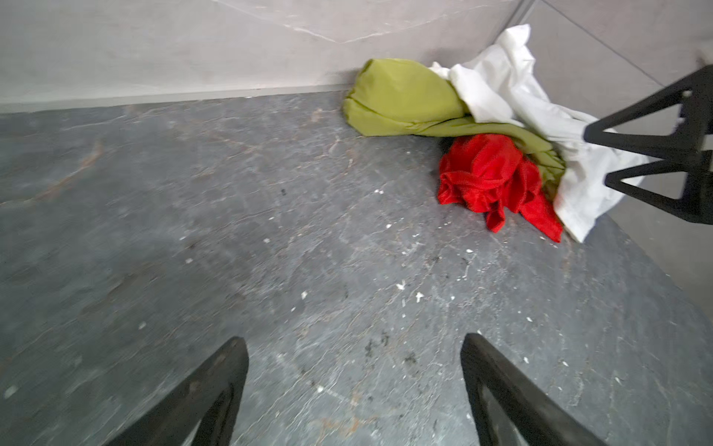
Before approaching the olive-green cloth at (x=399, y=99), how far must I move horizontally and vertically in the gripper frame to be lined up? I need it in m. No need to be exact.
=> right by 0.07 m, up by 0.07 m
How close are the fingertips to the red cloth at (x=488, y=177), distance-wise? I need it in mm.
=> 340 mm
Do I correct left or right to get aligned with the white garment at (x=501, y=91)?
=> right
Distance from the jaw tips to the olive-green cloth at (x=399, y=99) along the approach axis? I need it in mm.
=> 346 mm
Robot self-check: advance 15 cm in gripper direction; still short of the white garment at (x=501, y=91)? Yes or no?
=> yes
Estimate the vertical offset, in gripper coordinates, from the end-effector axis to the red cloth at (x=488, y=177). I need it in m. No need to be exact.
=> down by 0.03 m
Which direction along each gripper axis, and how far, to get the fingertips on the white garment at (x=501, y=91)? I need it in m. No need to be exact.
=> right by 0.24 m, up by 0.07 m, forward by 0.37 m
